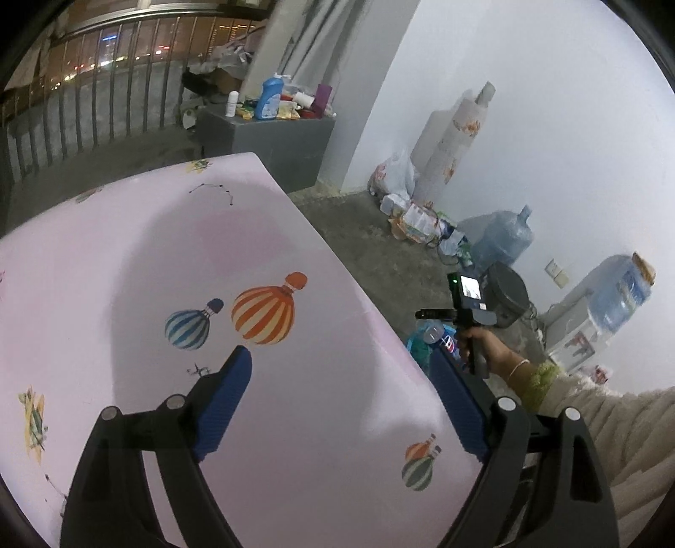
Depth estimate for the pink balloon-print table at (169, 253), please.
About 0.221 metres

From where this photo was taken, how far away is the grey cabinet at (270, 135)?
About 0.824 metres

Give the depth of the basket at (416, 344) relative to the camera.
About 0.574 metres

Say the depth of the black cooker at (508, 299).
About 0.881 metres

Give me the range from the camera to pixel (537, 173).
About 0.951 metres

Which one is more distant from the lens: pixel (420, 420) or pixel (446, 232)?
Pixel (446, 232)

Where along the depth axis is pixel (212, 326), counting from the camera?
About 0.193 metres

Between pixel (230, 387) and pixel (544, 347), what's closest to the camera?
Pixel (230, 387)

